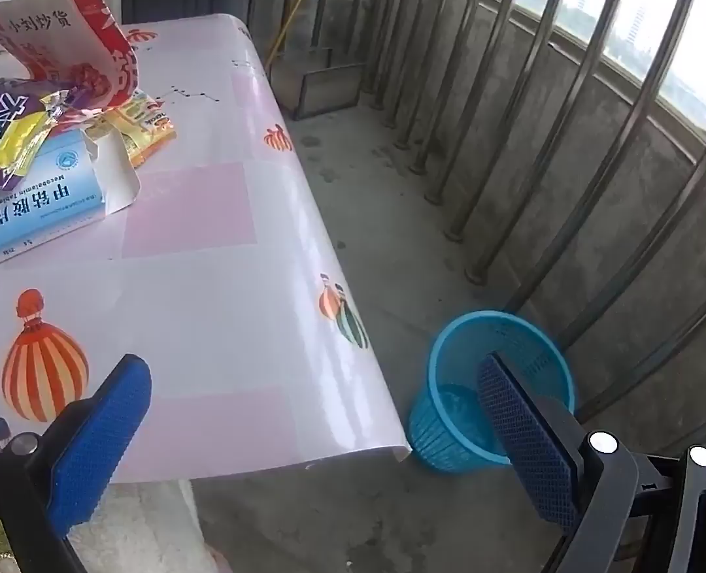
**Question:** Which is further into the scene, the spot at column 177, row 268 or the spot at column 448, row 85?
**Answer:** The spot at column 448, row 85

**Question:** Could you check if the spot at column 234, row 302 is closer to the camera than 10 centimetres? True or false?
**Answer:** False

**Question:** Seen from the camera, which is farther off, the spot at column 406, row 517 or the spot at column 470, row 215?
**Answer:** The spot at column 470, row 215

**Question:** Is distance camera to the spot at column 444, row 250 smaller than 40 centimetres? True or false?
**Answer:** False

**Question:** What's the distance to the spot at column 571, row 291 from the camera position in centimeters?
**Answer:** 80.9 centimetres

